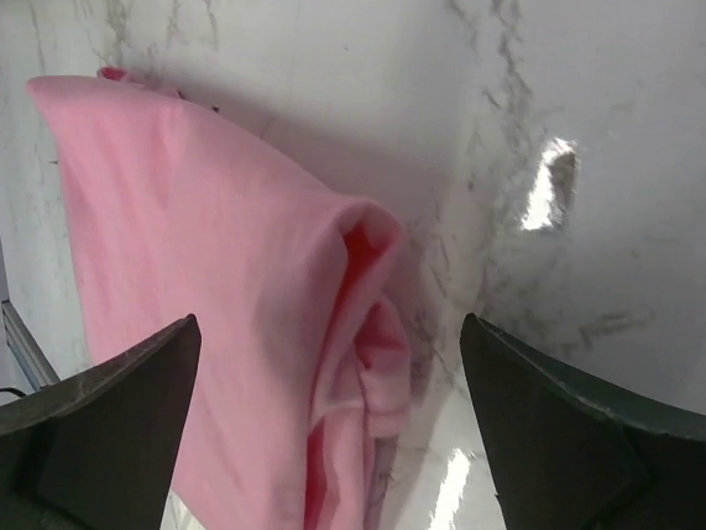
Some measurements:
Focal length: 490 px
Between the point at (590,512) and the point at (561,169), the one more in the foreground is the point at (590,512).
From the viewpoint of this photo, the point at (458,152) is 146 mm away.
From the viewpoint of this photo, the point at (371,526) is 207 mm away.
